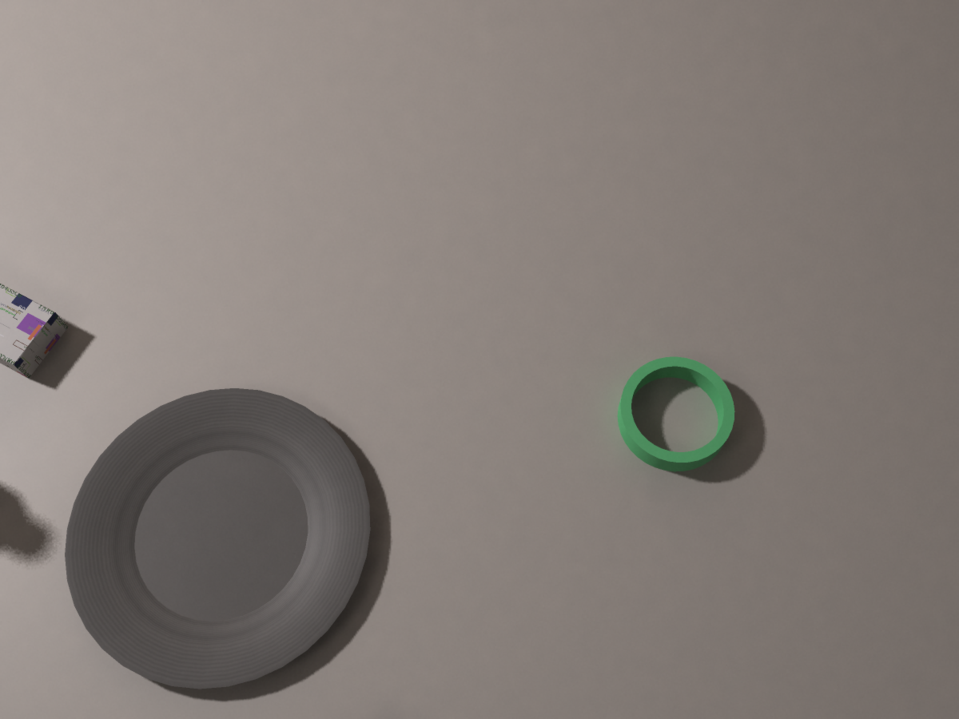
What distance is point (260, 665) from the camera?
772mm

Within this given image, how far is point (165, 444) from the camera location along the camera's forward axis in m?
0.850

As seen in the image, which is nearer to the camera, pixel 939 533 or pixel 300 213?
pixel 939 533

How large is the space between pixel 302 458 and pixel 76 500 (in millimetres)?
185

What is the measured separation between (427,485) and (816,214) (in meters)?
0.438

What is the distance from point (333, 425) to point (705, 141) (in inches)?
17.53

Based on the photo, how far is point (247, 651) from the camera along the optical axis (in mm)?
779

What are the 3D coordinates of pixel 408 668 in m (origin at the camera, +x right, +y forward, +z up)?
(-0.055, 0.783, -0.238)

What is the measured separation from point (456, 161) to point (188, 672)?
512mm

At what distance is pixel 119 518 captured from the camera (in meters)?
0.827

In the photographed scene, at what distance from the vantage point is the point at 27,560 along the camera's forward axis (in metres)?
0.823

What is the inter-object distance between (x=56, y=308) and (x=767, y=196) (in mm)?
660

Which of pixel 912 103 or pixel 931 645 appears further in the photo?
pixel 912 103

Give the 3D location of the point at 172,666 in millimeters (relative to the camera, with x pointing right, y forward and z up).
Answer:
(-235, 774, -235)

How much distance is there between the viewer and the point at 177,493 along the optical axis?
0.839 m

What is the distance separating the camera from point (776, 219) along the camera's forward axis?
937mm

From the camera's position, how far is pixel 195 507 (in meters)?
0.834

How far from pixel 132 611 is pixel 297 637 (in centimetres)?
13.4

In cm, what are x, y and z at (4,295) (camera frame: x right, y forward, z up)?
(-41.6, 88.8, 5.6)

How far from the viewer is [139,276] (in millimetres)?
927
